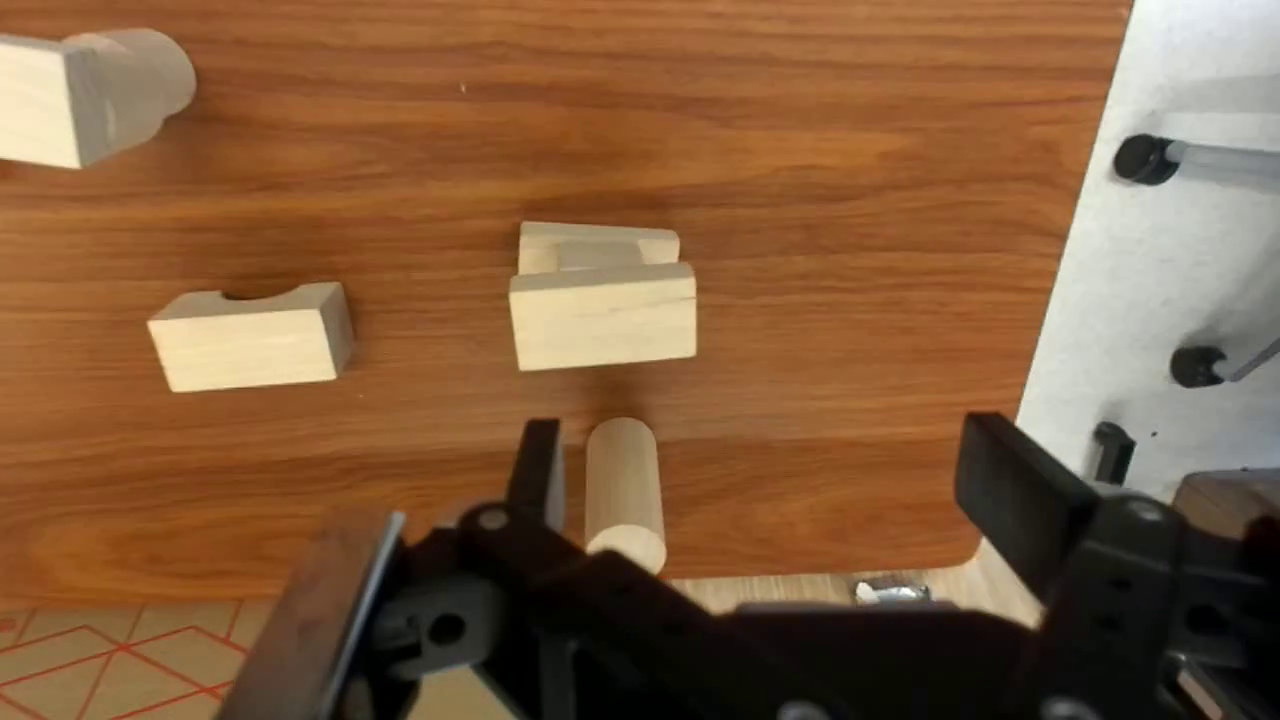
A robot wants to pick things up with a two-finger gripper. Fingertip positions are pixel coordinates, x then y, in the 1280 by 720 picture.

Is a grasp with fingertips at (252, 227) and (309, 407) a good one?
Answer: Yes

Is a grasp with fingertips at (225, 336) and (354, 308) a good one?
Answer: No

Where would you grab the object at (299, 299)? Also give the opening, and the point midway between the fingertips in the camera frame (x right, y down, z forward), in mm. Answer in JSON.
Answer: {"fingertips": [[255, 250], [295, 389]], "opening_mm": 59, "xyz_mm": [-141, -15, 286]}

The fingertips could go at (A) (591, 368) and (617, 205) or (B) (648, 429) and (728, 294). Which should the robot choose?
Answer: A

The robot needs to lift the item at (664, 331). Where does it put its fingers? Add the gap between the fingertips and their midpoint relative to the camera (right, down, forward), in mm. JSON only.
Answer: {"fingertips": [[502, 302], [701, 280]], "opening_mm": 71, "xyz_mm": [-14, -26, 263]}

